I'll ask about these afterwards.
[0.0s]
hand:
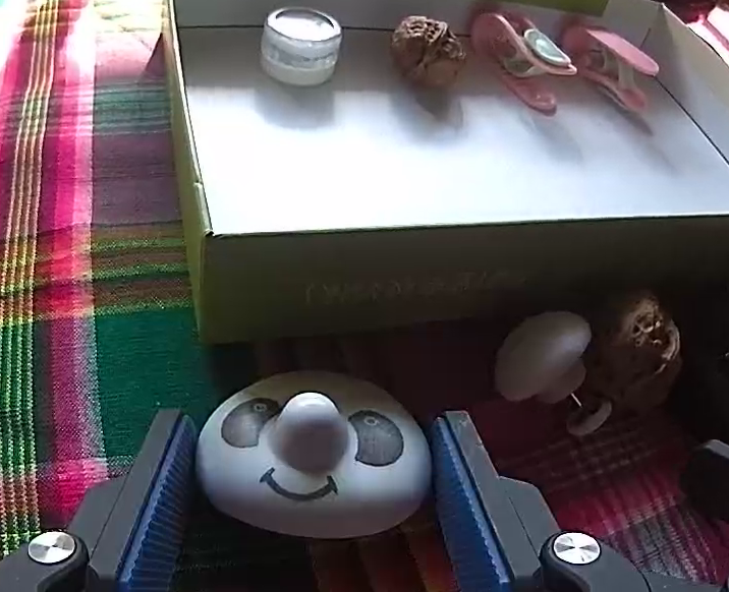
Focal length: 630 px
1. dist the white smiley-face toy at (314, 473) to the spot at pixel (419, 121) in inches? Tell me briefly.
About 5.5 inches.
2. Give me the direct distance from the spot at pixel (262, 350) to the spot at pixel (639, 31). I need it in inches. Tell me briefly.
Around 10.2 inches, point to point.
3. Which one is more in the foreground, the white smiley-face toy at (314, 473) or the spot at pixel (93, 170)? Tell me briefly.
Going with the white smiley-face toy at (314, 473).
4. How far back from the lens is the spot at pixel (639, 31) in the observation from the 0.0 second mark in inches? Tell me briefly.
Roughly 10.9 inches.
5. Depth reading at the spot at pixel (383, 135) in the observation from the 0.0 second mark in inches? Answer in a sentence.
It's roughly 7.8 inches from the lens.
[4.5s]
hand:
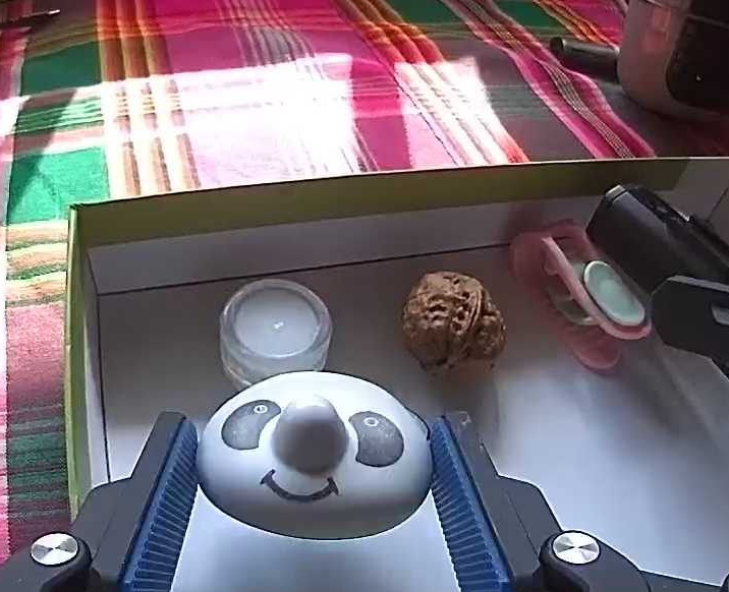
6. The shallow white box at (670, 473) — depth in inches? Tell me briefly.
6.3 inches from the camera.
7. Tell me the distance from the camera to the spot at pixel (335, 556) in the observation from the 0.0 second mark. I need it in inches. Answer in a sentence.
It's about 4.7 inches away.
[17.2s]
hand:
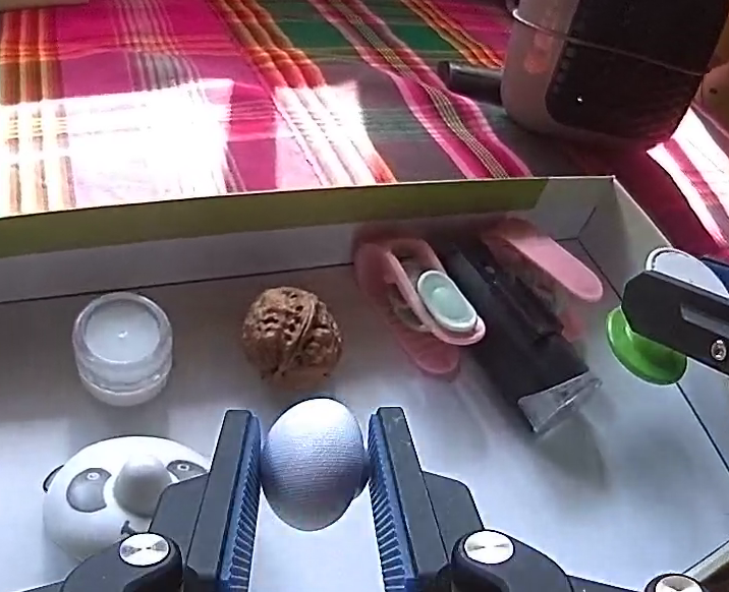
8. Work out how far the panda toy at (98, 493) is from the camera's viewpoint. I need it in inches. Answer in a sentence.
It's about 4.8 inches away.
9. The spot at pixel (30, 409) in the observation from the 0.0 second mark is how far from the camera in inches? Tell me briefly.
Maybe 4.7 inches.
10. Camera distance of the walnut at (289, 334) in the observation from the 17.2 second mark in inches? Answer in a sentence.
It's 6.4 inches away.
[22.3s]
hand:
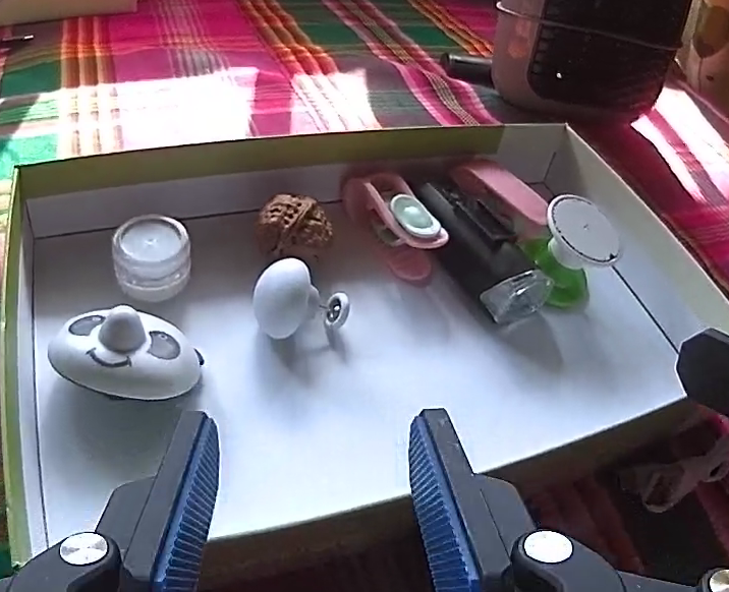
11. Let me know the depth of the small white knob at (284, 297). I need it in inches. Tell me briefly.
About 7.6 inches.
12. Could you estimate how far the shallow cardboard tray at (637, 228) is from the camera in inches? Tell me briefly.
Maybe 9.8 inches.
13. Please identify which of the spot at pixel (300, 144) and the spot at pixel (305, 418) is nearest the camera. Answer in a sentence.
The spot at pixel (305, 418) is in front.
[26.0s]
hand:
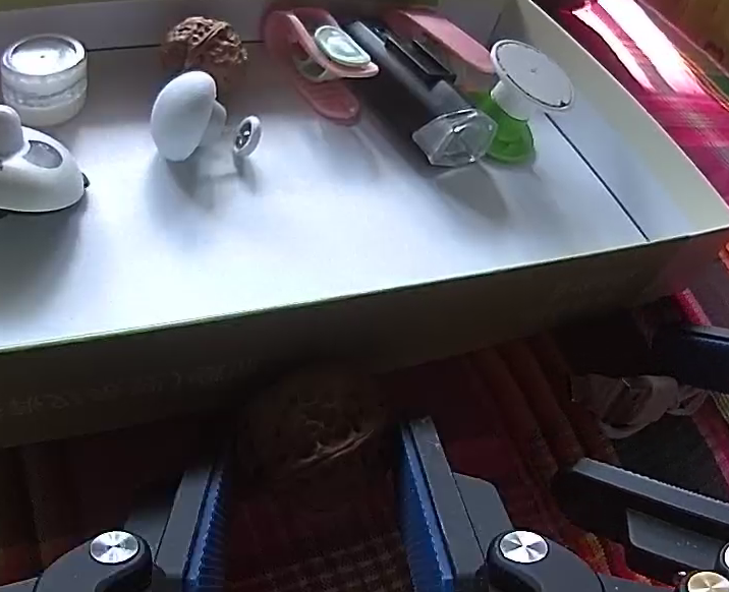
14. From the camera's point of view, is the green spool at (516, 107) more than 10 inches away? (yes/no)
no
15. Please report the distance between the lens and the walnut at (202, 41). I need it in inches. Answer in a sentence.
It's roughly 6.8 inches from the lens.
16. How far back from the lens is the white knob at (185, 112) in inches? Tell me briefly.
Approximately 6.1 inches.
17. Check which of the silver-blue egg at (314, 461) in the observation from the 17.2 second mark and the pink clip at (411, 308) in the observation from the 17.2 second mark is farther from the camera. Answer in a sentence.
I think the pink clip.
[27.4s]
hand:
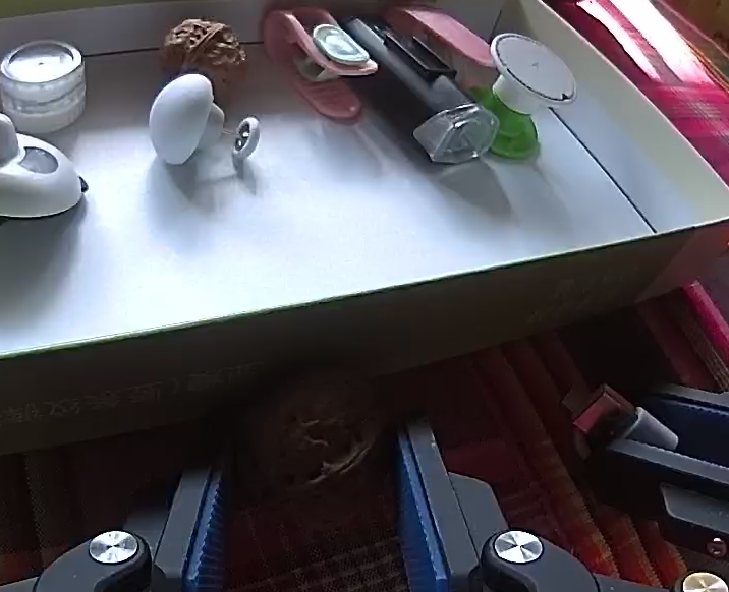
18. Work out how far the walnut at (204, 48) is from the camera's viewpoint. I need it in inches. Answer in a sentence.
It's about 6.8 inches away.
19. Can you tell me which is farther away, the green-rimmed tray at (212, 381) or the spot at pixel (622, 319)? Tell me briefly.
The spot at pixel (622, 319), I'd say.
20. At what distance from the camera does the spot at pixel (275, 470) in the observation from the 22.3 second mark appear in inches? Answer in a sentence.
It's roughly 6.8 inches from the lens.
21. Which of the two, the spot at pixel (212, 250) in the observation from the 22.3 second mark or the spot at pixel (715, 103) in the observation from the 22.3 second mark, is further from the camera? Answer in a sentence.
The spot at pixel (715, 103) in the observation from the 22.3 second mark, it's more distant.
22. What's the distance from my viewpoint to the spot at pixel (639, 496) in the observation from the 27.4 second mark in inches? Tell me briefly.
Around 5.2 inches.
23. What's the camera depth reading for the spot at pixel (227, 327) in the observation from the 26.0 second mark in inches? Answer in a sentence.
The spot at pixel (227, 327) in the observation from the 26.0 second mark sits about 4.1 inches away.
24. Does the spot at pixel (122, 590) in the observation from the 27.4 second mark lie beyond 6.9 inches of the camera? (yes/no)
no
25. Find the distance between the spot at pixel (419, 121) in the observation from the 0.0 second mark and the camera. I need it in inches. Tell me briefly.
8.2 inches, roughly.
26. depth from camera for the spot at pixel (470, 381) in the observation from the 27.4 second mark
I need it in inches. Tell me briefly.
6.1 inches.
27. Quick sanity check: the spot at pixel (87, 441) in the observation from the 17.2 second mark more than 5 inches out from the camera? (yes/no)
yes
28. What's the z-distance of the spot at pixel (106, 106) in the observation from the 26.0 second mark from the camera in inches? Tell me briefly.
Depth: 6.9 inches.
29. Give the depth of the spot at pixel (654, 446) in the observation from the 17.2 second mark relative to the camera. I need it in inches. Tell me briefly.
Roughly 7.8 inches.
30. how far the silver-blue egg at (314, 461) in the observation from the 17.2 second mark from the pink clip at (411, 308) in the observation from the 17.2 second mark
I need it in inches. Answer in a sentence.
The distance is about 3.5 inches.
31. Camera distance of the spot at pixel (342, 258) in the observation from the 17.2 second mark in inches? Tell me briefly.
About 8.3 inches.
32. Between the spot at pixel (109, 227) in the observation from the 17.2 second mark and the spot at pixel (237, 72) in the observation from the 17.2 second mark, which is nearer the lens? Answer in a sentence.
The spot at pixel (109, 227) in the observation from the 17.2 second mark is closer.
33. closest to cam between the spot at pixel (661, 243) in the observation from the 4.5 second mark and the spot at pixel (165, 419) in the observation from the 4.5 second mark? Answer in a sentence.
The spot at pixel (165, 419) in the observation from the 4.5 second mark is closest.
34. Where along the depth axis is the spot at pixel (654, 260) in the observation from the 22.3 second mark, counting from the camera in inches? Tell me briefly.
9.5 inches.
